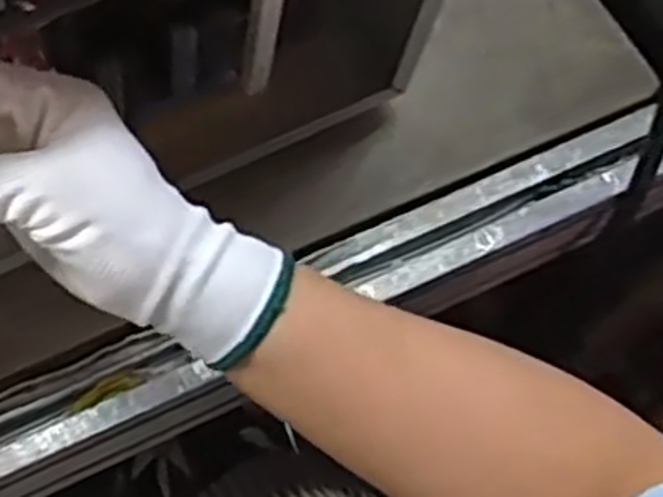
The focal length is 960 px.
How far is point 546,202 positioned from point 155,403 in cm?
24.3

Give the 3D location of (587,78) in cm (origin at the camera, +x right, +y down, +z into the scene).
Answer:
(14.4, -9.7, 58.0)

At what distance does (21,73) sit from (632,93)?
358 mm

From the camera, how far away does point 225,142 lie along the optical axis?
522mm

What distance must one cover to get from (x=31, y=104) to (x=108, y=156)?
3.5 centimetres

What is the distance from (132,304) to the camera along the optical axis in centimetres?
37.1

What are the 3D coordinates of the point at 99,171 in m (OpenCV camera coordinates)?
(-0.086, -0.028, 0.346)

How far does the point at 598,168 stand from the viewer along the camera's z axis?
0.566m

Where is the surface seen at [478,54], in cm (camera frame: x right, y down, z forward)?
(8.2, -11.2, 57.5)

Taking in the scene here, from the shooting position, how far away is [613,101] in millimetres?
571

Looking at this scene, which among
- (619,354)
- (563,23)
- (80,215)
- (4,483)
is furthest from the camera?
(619,354)

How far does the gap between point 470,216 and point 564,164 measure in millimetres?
66

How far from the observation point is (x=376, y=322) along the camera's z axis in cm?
39.2

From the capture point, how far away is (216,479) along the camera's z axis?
623 millimetres

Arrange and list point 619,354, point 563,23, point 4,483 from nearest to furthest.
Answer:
point 4,483 < point 563,23 < point 619,354

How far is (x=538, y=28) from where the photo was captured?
0.592m

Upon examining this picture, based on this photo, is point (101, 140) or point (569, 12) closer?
point (101, 140)

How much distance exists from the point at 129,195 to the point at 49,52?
6.94 inches

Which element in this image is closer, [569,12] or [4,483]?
[4,483]

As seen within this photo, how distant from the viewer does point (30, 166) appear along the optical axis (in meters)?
0.334

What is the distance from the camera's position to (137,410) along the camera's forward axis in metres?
0.459

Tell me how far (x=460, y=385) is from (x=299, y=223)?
0.179 m
